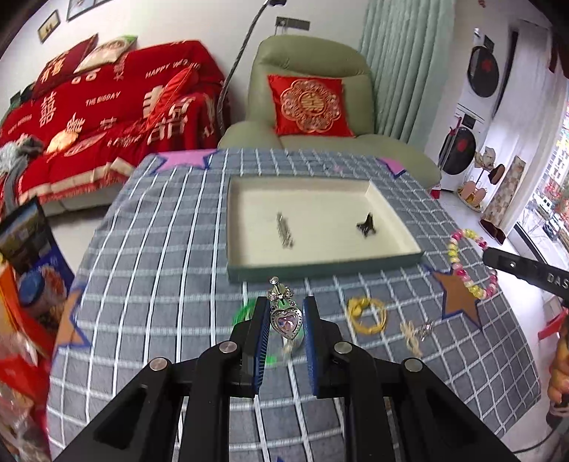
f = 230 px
Q1. By what amount is the armchair at (x=309, y=55) deeper than the spot at pixel (x=378, y=201)? Tell me briefly.
A1. Around 623mm deeper.

Q2. Need depth of the silver clip at (x=284, y=230) from the camera. Tell me briefly.
A2. 350mm.

Q3. Is it the grey checked tablecloth at (x=154, y=251) or the black hair clip at (x=366, y=227) that's closer to the camera? Tell me briefly.
A3. Going with the grey checked tablecloth.

Q4. By how much does the camera's distance to the spot at pixel (x=243, y=300) exceed its distance to the silver heart pendant at (x=285, y=319)? Tell me briefly.
A4. 140mm.

Q5. Can you tell how far the shallow cream-lined tray at (x=322, y=267) is from the camera? Answer in a sentence.
A5. Its depth is about 278mm.

Q6. Tell me how far into the scene the pale bow clip at (x=412, y=341) sits, measured from the camera. Answer in a sentence.
A6. It's about 230mm away.

Q7. what's the real distance the silver clip at (x=284, y=230) to the spot at pixel (x=243, y=300)
Tell me briefly.
A7. Just about 132mm.

Q8. Which is further off, the spot at pixel (x=447, y=293) or the spot at pixel (x=342, y=202)? Answer in a sentence.
A8. The spot at pixel (x=342, y=202), it's more distant.

